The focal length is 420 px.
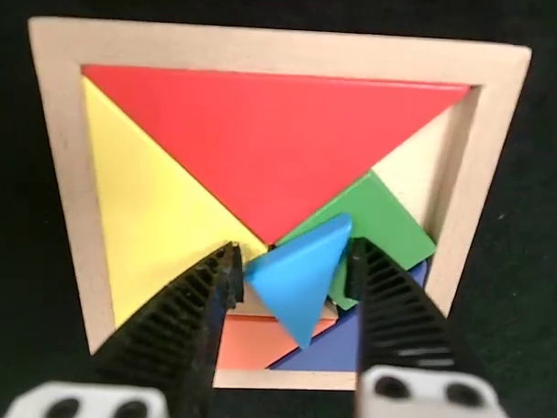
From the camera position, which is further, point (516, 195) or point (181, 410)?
point (516, 195)

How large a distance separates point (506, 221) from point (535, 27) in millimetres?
57

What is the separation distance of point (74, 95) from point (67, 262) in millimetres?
57

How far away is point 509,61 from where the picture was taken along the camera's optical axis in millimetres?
102

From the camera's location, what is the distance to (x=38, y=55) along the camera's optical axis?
0.321 ft

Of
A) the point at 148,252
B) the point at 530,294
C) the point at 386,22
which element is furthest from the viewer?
the point at 530,294

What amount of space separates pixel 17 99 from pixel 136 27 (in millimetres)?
39

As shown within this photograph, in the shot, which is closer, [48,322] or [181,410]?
[181,410]

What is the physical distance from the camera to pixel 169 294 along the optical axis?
103 mm

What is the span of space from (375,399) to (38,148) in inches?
4.13

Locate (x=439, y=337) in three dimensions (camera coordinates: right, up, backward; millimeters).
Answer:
(33, -27, -88)

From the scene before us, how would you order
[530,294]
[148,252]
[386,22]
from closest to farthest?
[386,22] < [148,252] < [530,294]

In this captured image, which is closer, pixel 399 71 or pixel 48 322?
pixel 399 71

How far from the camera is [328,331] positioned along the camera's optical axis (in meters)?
0.143

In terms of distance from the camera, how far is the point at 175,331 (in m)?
0.093

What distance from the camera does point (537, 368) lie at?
0.163 metres

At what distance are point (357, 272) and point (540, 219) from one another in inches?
2.58

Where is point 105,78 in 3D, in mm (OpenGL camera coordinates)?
(-42, 32, -100)

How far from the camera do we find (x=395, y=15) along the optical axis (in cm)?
10.2

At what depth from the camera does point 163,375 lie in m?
0.083

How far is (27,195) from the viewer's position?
0.121 metres

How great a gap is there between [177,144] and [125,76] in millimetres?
20

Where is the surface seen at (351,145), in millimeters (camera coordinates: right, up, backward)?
(19, 17, -110)
